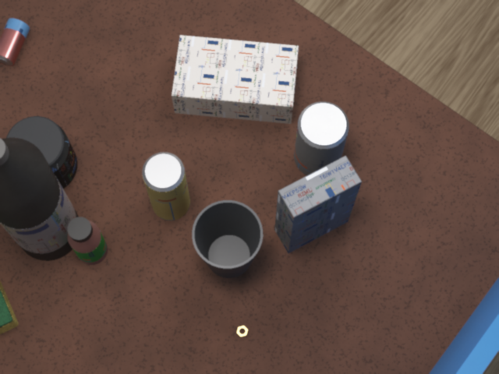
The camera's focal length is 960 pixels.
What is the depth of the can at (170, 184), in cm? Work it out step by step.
Real span: about 5.1 cm
Endpoints: (147, 192), (186, 180)
Span in pixels = sqrt((186 - 147)^2 + (192 - 180)^2) = 41 px
Distance from the camera = focal length * real span / span in pixels = 960 * 5.1 / 41 = 119.4 cm
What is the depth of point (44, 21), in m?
1.417
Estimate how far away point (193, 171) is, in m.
1.342
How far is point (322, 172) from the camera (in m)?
1.160
